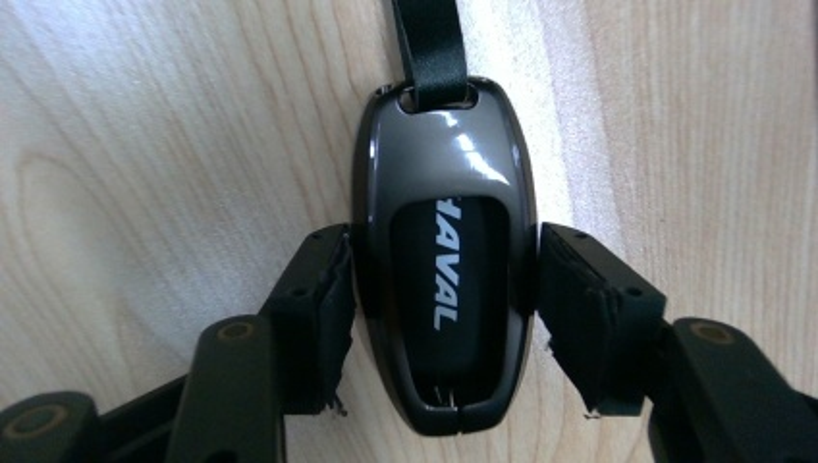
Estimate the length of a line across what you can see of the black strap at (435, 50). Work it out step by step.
Real size ~ 1.1 cm
Edges: (401, 56), (462, 46)
Apparent size = sqrt((462 - 401)**2 + (56 - 46)**2) = 62 px
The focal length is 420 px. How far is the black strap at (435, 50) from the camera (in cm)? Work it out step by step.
Distance = focal length * real size / apparent size = 420 * 1.1 / 62 = 7.5 cm
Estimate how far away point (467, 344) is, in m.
0.090
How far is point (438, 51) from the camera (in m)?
0.076
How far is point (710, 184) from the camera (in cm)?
10.9
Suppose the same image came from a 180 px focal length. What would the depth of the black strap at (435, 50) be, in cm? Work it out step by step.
Distance = focal length * real size / apparent size = 180 * 1.1 / 62 = 3.2 cm
